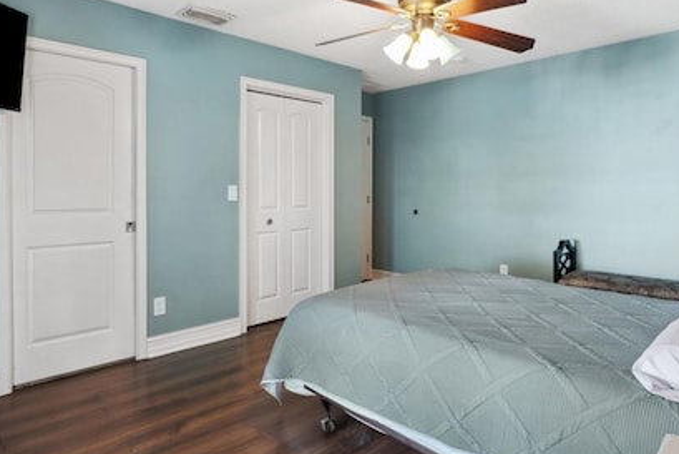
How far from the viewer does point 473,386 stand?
1685 millimetres

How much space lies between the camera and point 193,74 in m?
3.47

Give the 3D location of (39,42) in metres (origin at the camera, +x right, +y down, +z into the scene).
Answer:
(-1.79, -1.11, 2.75)

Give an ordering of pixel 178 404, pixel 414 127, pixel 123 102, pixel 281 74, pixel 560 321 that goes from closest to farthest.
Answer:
pixel 560 321, pixel 178 404, pixel 123 102, pixel 281 74, pixel 414 127

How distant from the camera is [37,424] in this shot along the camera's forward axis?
250 centimetres

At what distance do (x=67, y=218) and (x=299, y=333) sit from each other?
1751mm

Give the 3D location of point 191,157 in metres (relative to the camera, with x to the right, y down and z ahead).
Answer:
(-1.11, -0.54, 3.52)

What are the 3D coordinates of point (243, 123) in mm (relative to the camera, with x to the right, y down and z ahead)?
(-784, -851, 3775)

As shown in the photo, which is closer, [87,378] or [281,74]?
[87,378]

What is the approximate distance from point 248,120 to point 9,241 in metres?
1.86

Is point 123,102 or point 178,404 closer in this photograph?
point 178,404

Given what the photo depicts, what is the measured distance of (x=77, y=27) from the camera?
290 cm

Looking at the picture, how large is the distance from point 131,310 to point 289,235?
1460 mm

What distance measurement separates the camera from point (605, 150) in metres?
3.93

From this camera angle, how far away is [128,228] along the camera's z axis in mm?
3276

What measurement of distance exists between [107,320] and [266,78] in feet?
7.21

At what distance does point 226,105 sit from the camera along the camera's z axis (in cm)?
367

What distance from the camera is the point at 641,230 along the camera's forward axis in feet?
12.4

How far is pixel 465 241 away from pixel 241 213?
2.46m

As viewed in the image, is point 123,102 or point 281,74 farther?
point 281,74

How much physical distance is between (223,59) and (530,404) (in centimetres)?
321

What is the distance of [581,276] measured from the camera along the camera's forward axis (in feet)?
12.4

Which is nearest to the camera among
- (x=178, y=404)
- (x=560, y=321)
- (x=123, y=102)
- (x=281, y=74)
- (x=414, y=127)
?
(x=560, y=321)
